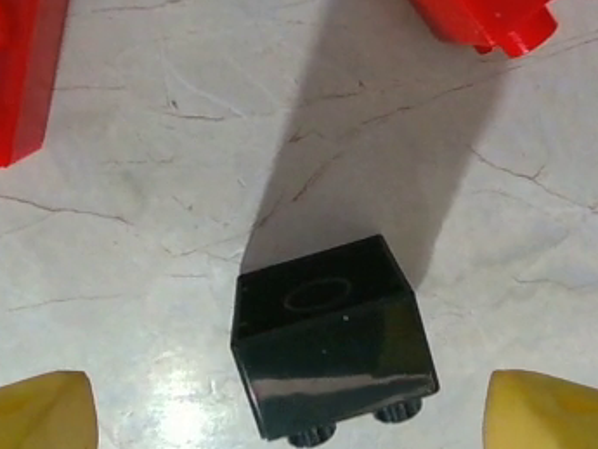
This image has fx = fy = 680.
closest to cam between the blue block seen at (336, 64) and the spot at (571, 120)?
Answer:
not found
Give the pixel coordinates of a small black brick.
Answer:
(331, 333)
